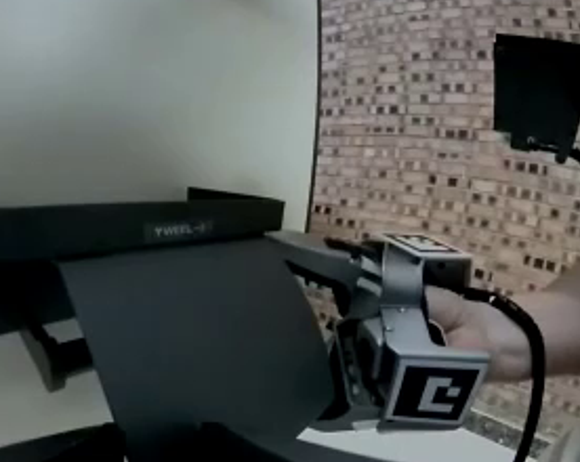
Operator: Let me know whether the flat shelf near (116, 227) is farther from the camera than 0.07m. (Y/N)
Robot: Y
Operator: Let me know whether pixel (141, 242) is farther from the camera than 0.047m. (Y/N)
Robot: Y
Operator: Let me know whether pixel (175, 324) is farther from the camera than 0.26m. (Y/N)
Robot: N
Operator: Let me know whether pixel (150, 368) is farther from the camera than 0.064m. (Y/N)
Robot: Y
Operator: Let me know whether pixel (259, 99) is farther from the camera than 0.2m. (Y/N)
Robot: Y
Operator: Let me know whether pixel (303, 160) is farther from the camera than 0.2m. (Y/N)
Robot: Y
